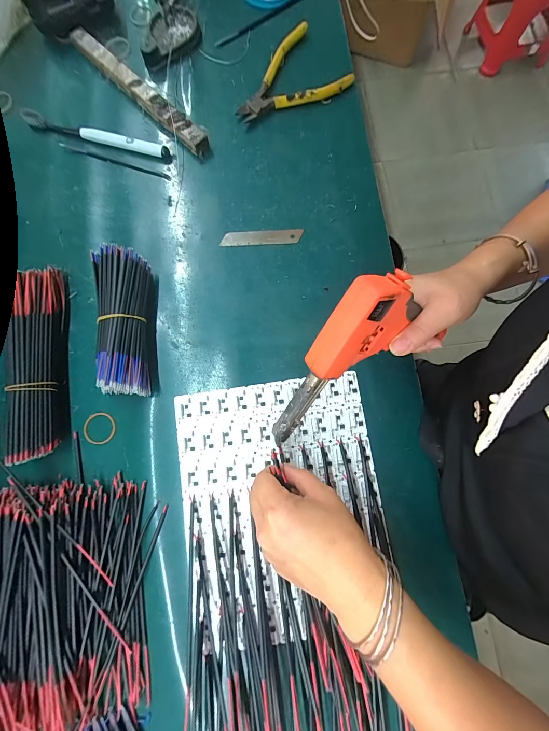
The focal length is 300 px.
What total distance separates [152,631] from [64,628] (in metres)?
0.076

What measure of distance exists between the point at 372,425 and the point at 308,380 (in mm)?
108

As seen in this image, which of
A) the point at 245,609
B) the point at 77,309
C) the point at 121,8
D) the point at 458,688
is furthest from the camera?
the point at 121,8

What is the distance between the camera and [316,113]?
0.369 metres

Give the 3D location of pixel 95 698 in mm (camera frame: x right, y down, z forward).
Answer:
(-161, 299, 266)

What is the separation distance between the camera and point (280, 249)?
34.6 cm

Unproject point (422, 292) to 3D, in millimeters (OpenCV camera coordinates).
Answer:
(124, -61, 248)

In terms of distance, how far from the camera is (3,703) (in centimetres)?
24.4

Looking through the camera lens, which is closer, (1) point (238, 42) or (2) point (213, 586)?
(2) point (213, 586)

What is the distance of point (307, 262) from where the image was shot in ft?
1.133

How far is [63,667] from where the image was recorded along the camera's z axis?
0.258m

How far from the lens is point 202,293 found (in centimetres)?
33.7

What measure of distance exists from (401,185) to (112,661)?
1453 mm

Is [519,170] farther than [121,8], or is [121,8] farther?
[519,170]

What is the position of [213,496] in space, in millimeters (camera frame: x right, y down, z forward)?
(-63, 134, 301)

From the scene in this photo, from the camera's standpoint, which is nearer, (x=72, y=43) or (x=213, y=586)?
(x=213, y=586)

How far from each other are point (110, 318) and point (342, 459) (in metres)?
0.274

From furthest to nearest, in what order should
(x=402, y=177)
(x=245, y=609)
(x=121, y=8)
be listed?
(x=402, y=177)
(x=121, y=8)
(x=245, y=609)

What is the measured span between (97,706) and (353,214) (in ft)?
1.827

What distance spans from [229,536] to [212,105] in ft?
1.616

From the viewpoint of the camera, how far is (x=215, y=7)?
14.34 inches

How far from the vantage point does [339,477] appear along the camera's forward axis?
30.3 cm

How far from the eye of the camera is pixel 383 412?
0.316m
